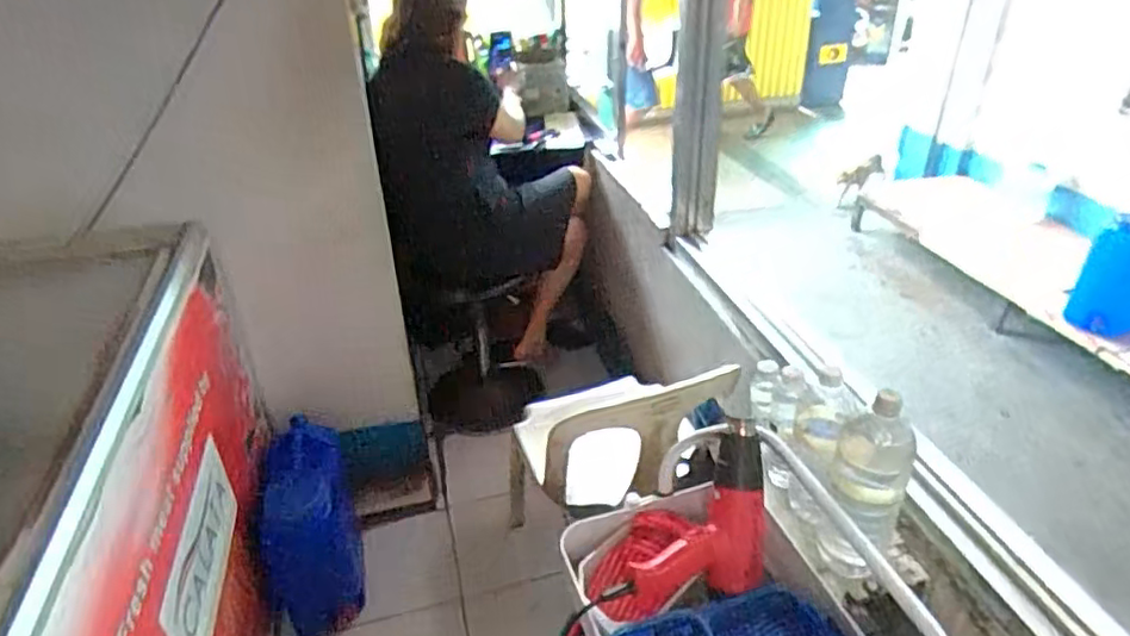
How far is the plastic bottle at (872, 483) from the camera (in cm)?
89.6
